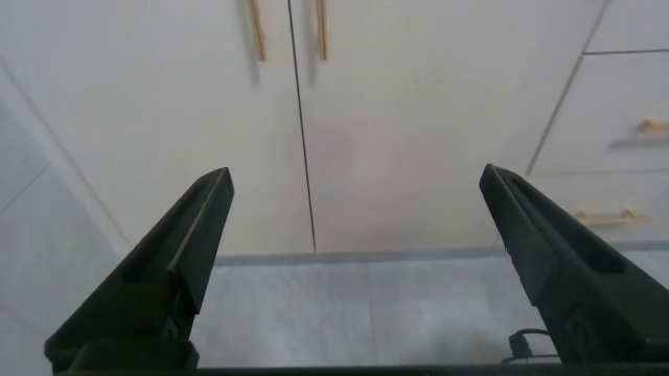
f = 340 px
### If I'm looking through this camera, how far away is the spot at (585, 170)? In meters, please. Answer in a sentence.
In this image, the depth of the spot at (585, 170) is roughly 0.648 m.

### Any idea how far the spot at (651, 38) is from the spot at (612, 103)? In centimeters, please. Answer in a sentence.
The segment joining the spot at (651, 38) and the spot at (612, 103) has a length of 10.3 cm.

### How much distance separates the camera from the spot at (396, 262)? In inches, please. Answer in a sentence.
The distance between the lens and the spot at (396, 262) is 35.2 in.

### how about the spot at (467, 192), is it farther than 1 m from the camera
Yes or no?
No.

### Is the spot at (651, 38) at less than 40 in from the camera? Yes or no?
Yes.

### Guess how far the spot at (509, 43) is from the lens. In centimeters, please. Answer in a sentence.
The spot at (509, 43) lies at roughly 47.0 cm from the camera.

